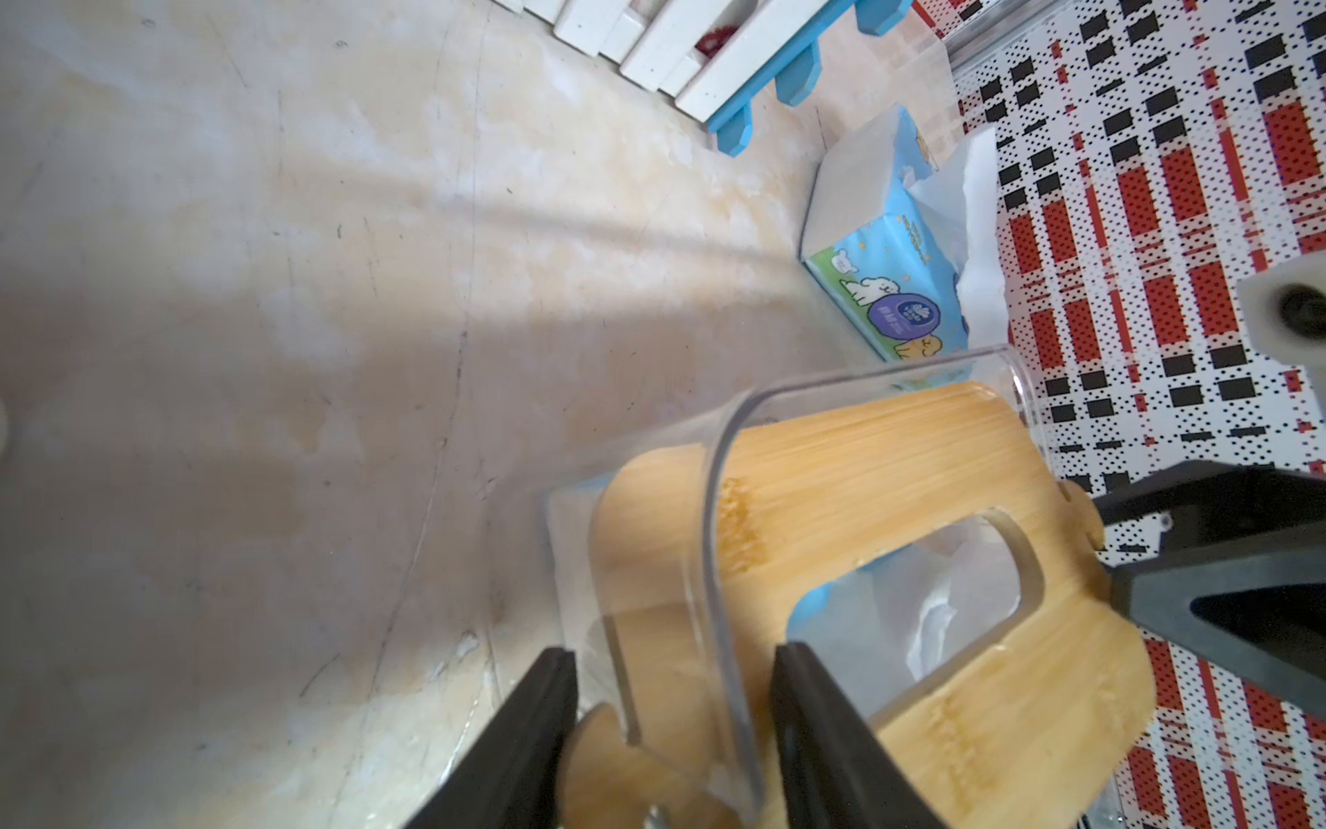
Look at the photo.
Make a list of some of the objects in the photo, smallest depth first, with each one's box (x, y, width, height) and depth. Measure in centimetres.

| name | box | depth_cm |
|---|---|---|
| white picket fence | [495, 0, 330, 122] | 19.6 |
| blue tissue pack | [801, 106, 167, 255] | 25.3 |

